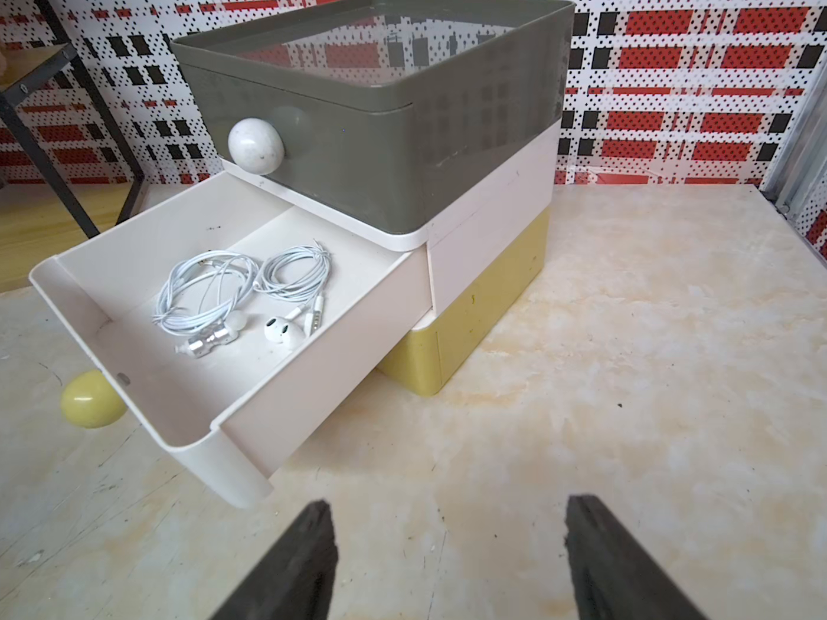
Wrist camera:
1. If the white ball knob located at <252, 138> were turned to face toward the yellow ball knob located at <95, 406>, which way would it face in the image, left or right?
left
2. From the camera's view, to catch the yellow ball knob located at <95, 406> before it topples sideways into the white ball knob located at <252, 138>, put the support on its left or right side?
right
